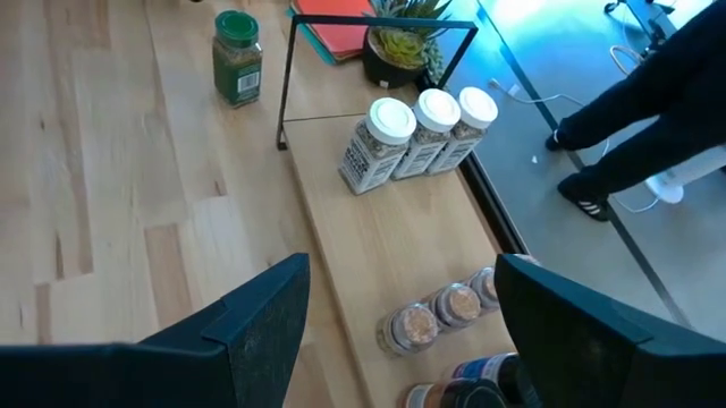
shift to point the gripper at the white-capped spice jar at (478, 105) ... right by 9.8 centimeters; up by 2.0 centimeters
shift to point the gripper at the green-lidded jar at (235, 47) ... left by 15.5 centimeters; up by 7.8 centimeters
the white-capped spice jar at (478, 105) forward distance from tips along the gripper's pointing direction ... 28.8 centimeters
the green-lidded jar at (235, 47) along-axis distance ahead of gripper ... 32.6 centimeters
